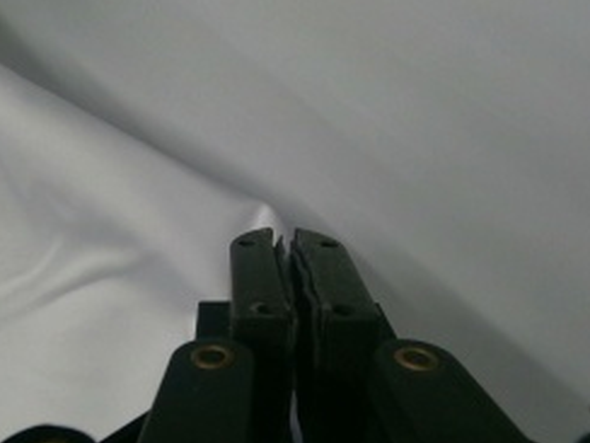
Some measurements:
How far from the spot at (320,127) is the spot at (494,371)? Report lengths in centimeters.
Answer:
7.7 cm
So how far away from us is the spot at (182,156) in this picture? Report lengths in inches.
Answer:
6.3 in
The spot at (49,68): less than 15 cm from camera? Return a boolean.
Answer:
False
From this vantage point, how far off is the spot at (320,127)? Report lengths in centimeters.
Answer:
15.3 cm
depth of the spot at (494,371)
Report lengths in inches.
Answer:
4.6 in
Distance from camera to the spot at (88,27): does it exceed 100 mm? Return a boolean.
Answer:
True
